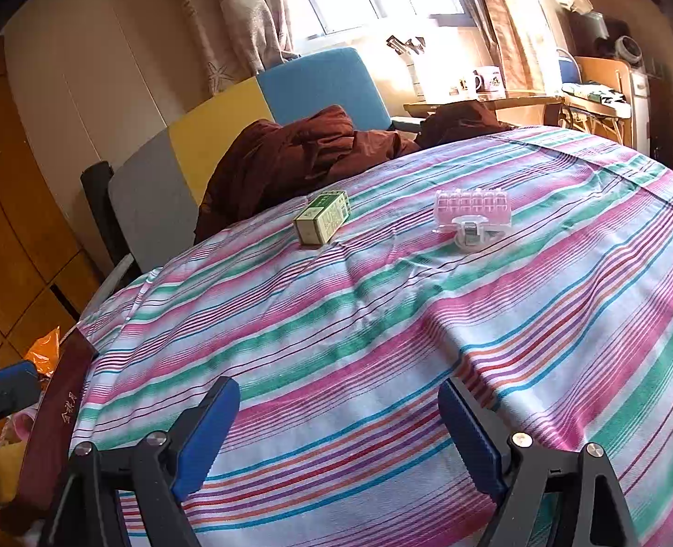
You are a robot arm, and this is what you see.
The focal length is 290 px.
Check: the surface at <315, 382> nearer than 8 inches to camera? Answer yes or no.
yes
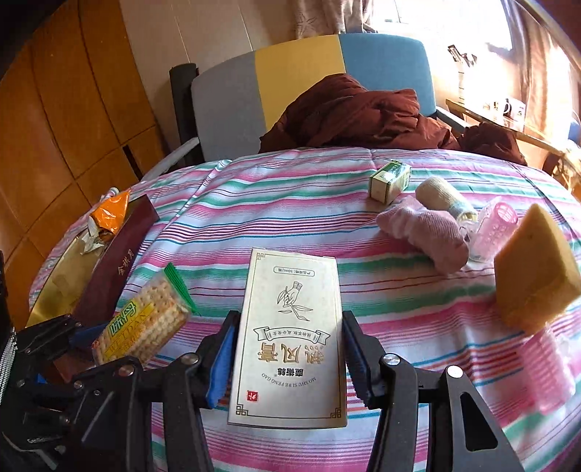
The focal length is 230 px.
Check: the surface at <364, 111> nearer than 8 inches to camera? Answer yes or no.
no
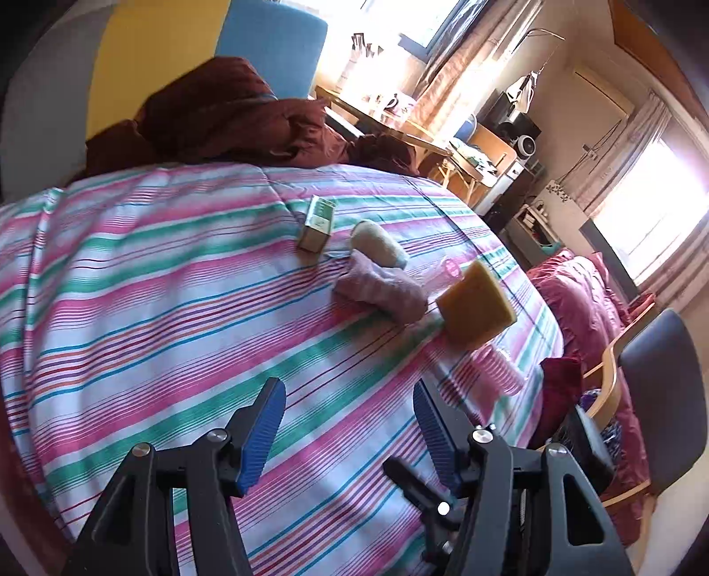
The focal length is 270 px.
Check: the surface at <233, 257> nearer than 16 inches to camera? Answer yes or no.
yes
